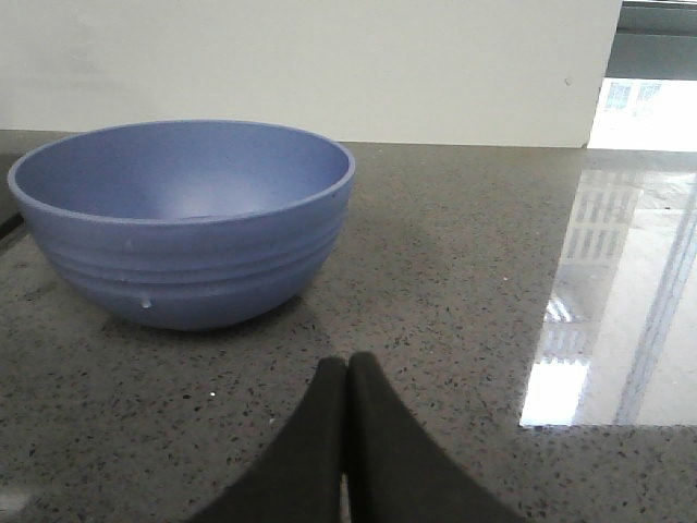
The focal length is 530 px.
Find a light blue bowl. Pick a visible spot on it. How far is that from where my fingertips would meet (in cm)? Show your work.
Where the fingertips would meet: pixel (355, 395), depth ≈ 11.7 cm
Light blue bowl: pixel (187, 226), depth ≈ 18.4 cm
Forward = object depth − fingertip depth = 18.4 − 11.7 = 6.7 cm
Right of the fingertips ≈ -5.7 cm
Down from the fingertips ≈ -4.0 cm
Straight-line distance = √(forward² + right² + down²) = √(6.7² + (-5.7)² + (-4.0)²) = 9.7 cm
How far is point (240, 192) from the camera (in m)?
0.325
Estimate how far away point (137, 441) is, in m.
0.191
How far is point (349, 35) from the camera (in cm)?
51.7
